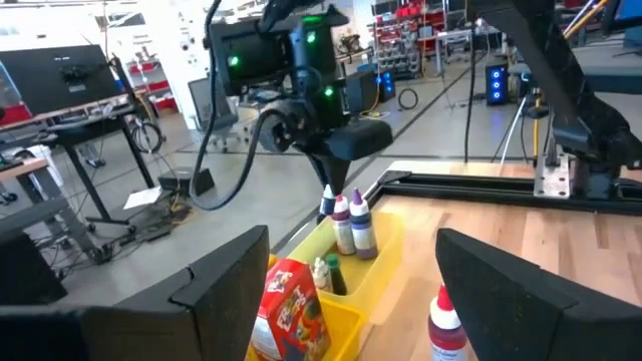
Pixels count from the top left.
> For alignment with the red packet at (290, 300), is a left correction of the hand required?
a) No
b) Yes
b) Yes
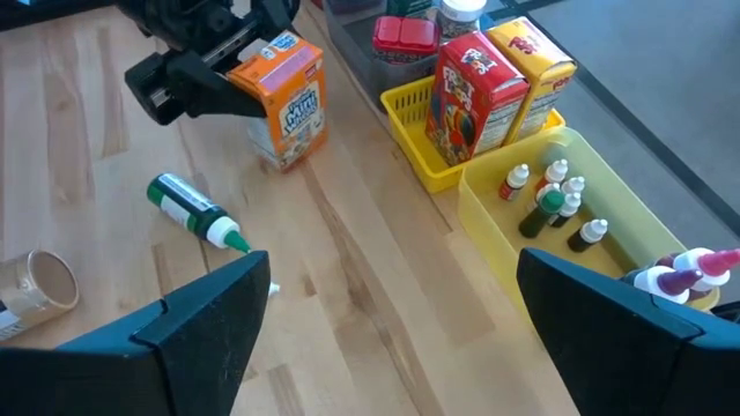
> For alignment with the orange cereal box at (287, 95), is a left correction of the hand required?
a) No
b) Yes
b) Yes
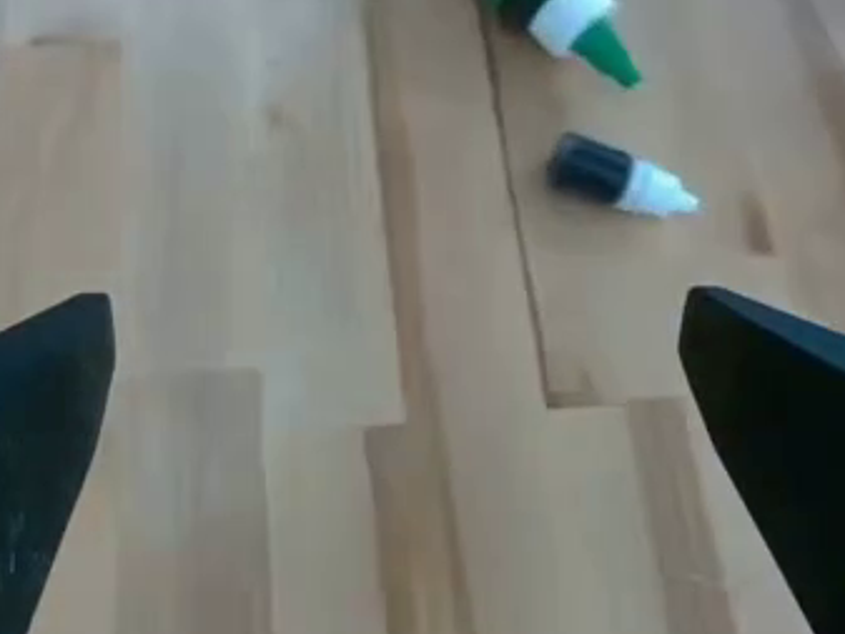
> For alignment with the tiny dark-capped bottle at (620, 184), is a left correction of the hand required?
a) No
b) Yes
a) No
